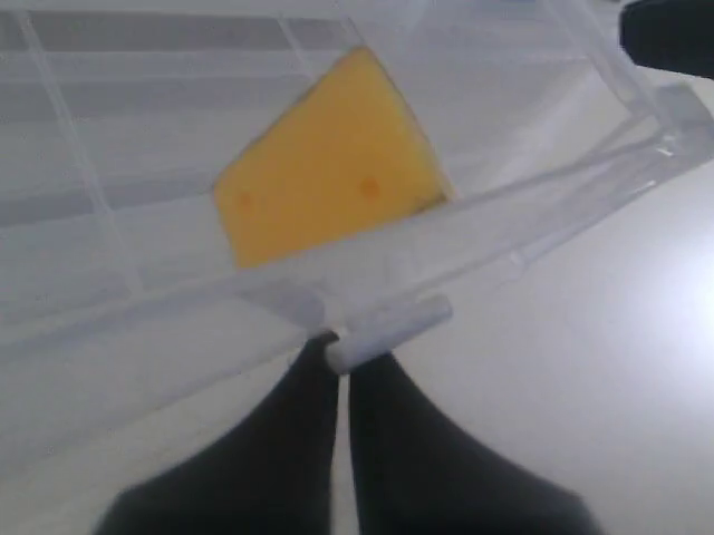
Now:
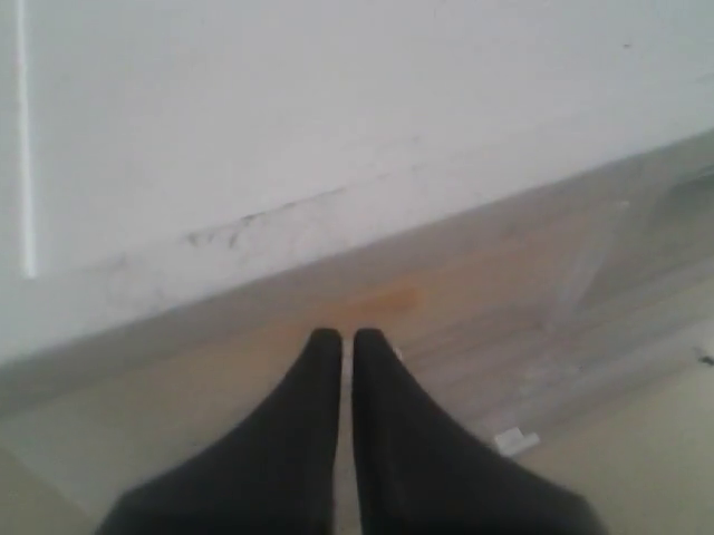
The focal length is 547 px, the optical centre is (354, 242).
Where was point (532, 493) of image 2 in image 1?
on the gripper
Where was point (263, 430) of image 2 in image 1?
on the gripper
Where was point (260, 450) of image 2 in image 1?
on the gripper
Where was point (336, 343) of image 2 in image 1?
on the gripper
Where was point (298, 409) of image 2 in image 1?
on the gripper
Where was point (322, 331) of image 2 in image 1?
on the gripper
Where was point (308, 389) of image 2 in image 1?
on the gripper
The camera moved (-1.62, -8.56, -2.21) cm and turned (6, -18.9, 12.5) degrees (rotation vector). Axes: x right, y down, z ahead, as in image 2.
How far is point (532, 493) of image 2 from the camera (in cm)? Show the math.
Same point in image 1: it moves with the camera, so can't triangulate
Depth ≈ 5.7 cm
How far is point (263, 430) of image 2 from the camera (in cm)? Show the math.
Same point in image 1: it moves with the camera, so can't triangulate
Depth ≈ 7.5 cm
